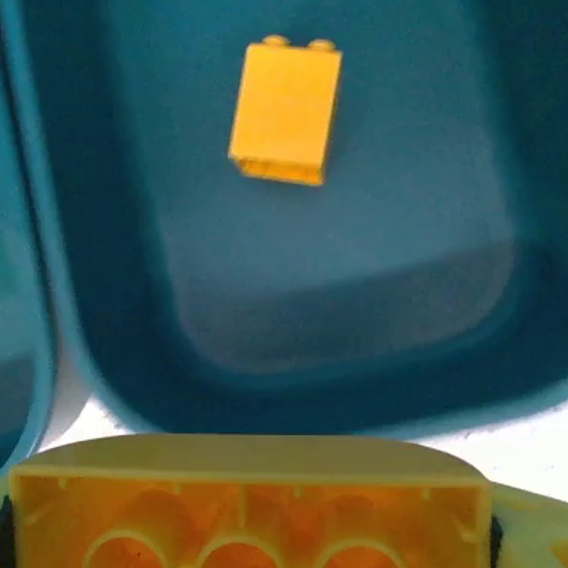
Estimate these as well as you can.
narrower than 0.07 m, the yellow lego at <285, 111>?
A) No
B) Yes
B

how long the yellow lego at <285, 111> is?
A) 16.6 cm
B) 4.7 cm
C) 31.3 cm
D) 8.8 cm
B

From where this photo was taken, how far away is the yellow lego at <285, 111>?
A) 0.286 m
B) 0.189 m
B

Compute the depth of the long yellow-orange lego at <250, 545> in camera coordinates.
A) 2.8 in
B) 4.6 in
A

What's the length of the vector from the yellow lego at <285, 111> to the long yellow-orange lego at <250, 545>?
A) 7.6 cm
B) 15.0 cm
B

